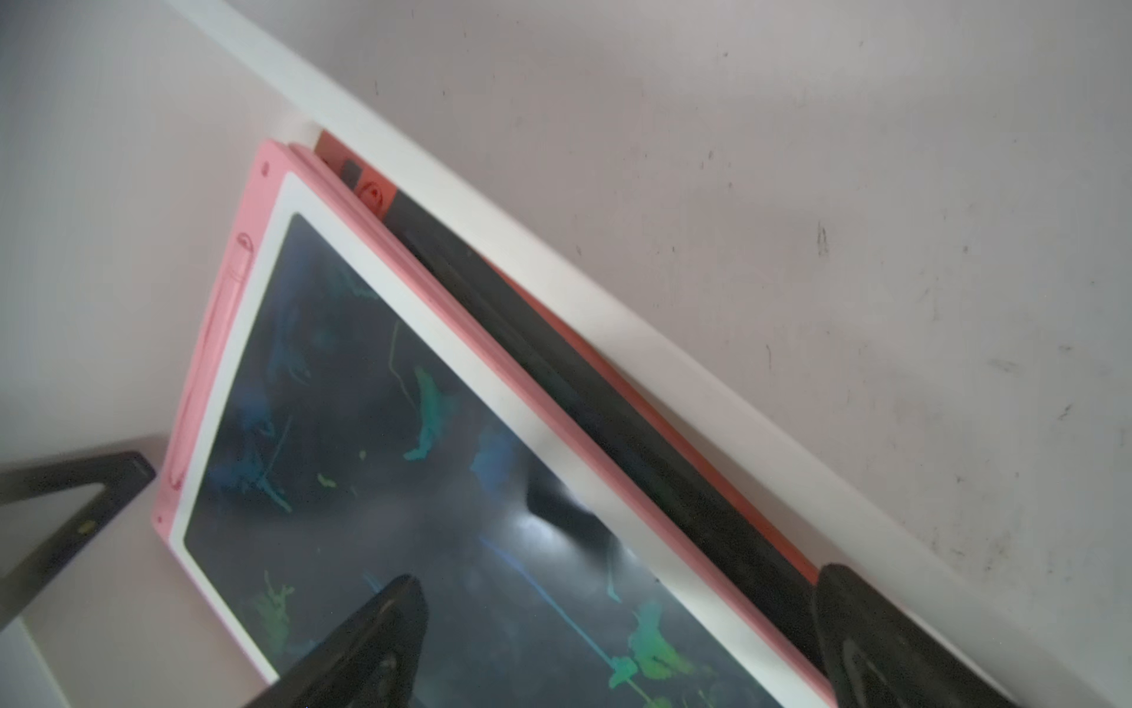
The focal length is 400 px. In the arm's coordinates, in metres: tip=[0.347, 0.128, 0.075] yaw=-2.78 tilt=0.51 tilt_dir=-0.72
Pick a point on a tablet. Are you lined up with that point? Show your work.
Tablet: pixel (375, 453)
Spot straight below the gripper: (617, 495)
Gap right in the image ~ -0.078 m
Gap up in the image ~ 0.019 m
Image right, in the arm's axes = (cos(yaw), sin(yaw)) = (cos(-2.78), sin(-2.78)) = (-0.935, -0.354)
Image up, in the arm's axes = (-sin(yaw), cos(yaw)) = (0.354, -0.935)
Move = gap right * image right + gap up * image up = -0.078 * (-0.935, -0.354) + 0.019 * (0.354, -0.935) = (0.080, 0.010) m
Target = tip + move = (0.347, 0.128) + (0.080, 0.010) = (0.427, 0.138) m
Distance to move = sqrt(0.080**2 + 0.010**2) = 0.081 m
Lined up (within 0.02 m)? 0.081 >= 0.02, so no
